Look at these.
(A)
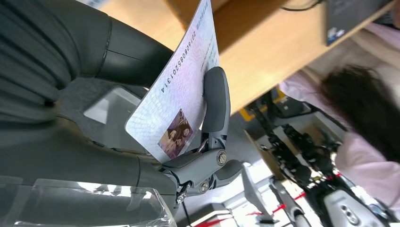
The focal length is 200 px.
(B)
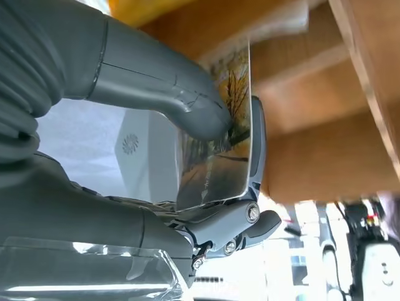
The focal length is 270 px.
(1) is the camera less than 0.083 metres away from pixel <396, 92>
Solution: No
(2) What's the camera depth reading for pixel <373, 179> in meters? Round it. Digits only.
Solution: 0.2
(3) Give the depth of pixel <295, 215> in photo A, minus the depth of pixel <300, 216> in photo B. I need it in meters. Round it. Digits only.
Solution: -1.9
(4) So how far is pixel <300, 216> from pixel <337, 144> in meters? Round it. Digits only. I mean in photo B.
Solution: 3.6
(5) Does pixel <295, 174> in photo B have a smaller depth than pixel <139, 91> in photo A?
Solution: Yes
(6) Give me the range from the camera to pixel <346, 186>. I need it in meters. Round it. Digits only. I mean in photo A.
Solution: 1.6
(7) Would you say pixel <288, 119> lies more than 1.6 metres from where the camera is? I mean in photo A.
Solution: No
